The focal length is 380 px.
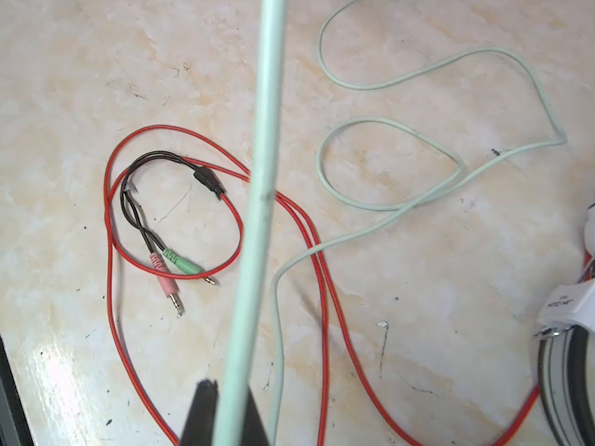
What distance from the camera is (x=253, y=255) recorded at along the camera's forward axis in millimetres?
69

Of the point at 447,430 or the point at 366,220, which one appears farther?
the point at 366,220

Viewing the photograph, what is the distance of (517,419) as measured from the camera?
28.3cm

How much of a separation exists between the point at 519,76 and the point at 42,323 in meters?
0.470

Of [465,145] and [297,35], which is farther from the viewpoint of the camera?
[297,35]

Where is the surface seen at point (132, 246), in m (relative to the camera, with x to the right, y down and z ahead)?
(-0.134, 0.018, 0.290)

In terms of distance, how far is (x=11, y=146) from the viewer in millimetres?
308

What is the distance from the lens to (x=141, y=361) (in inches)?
10.26

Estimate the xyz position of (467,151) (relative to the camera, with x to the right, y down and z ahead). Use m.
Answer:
(0.142, -0.060, 0.362)

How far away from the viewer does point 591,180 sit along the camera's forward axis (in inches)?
14.35

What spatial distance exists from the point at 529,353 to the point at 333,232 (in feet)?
0.478

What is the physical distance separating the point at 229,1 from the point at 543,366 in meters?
0.412

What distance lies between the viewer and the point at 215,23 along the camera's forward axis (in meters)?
0.395

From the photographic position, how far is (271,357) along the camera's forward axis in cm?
27.5

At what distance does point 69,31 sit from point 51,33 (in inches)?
0.85

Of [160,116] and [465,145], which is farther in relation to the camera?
[465,145]

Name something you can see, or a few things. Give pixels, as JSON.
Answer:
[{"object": "pale green cable", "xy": [267, 106]}]

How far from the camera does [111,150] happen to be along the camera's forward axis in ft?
1.048
